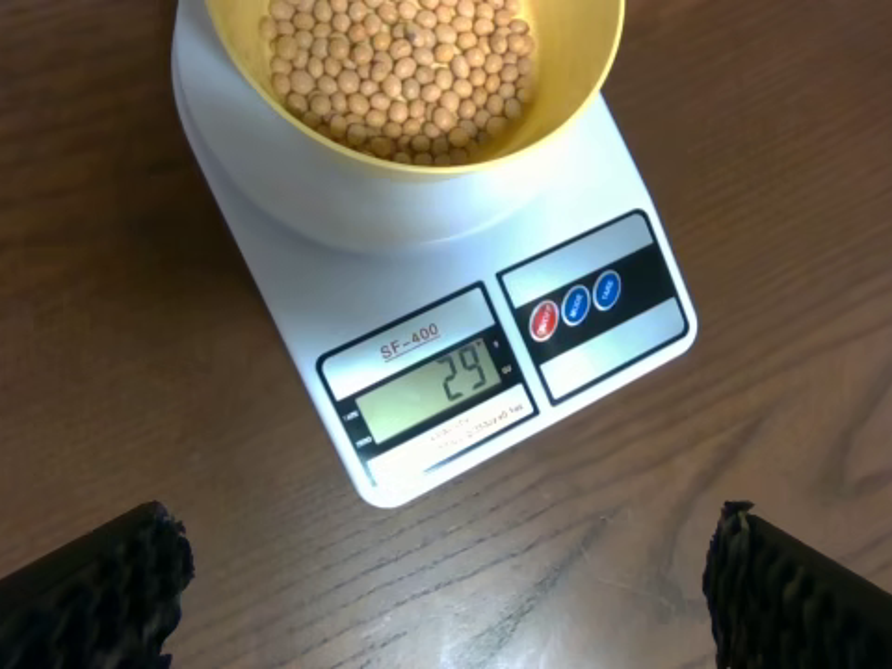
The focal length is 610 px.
open gripper how much for the display at (456, 374)? Measure in metres.
About 0.018 m
What's the z-distance of the display at (456, 374) from the camera? Measure in metres.
About 0.225 m
I'd like to know the distance between the white scale at (476, 296) and the display at (456, 374). Measure in metres.
About 0.030 m
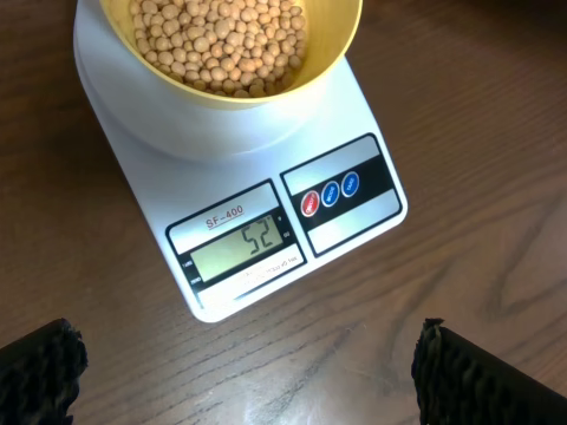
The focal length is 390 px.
What's the z-distance of the white scale at (265, 183) from the camera? Measure in metres.
About 0.226 m
I'd like to know the distance between the white scale at (265, 183) and the pale yellow-green bowl at (323, 30). Measure in metres.
About 0.088 m
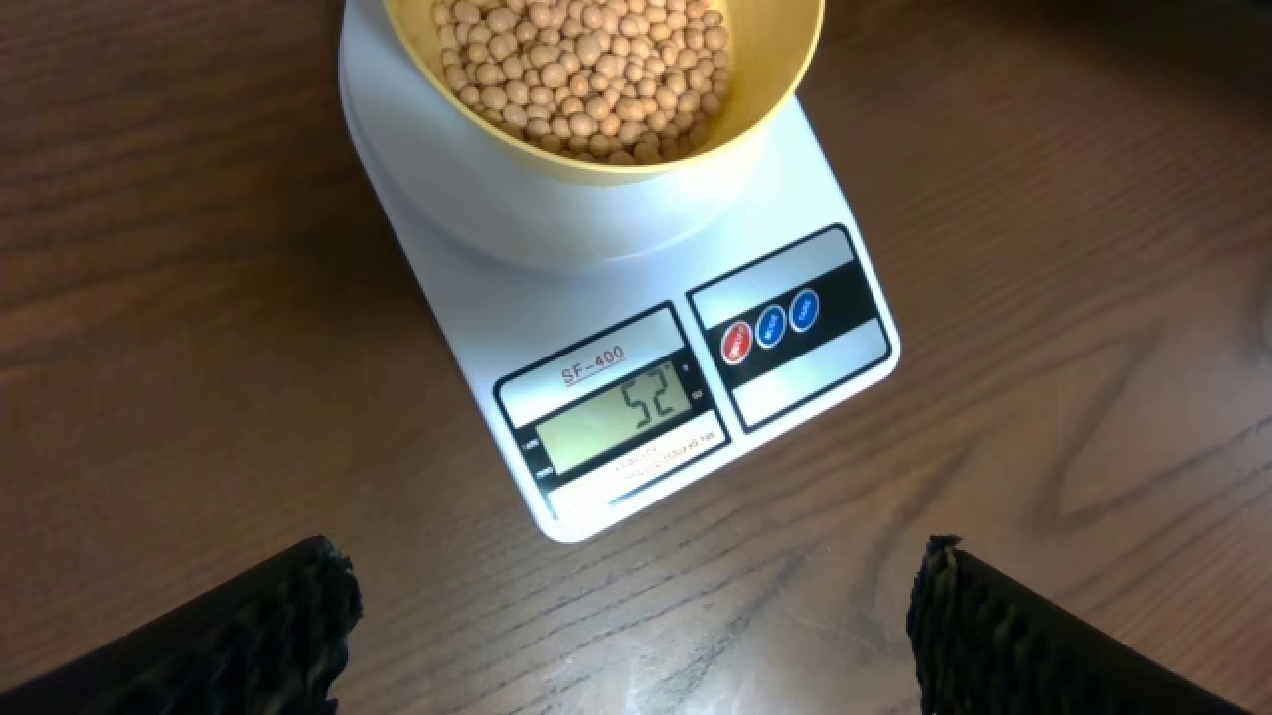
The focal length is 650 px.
What's the z-distance of the display at (646, 398) from the camera? Measure in metres.
About 0.226 m
I'd like to know the distance between the display at (646, 398) and the bowl at (770, 48). Measure in metres.
About 0.118 m
